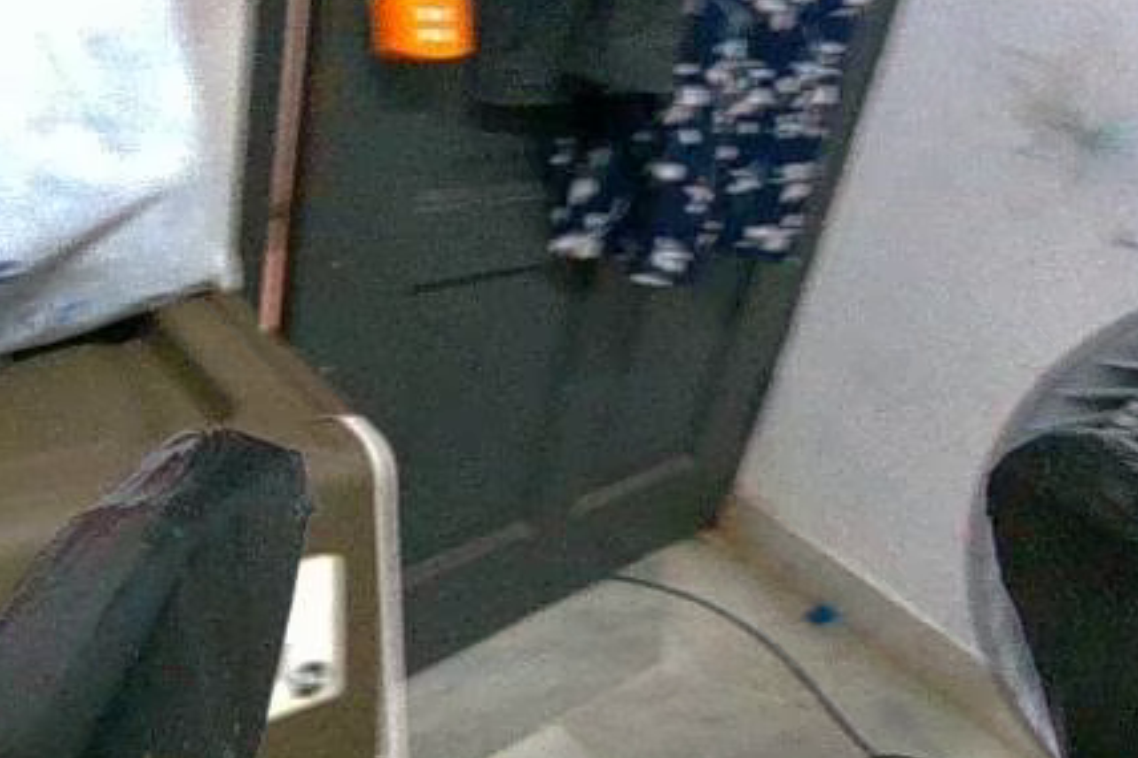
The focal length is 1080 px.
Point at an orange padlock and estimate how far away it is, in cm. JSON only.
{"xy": [421, 22], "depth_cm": 76.0}
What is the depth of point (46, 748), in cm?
5.8
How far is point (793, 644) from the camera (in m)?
1.329
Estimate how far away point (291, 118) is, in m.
0.781
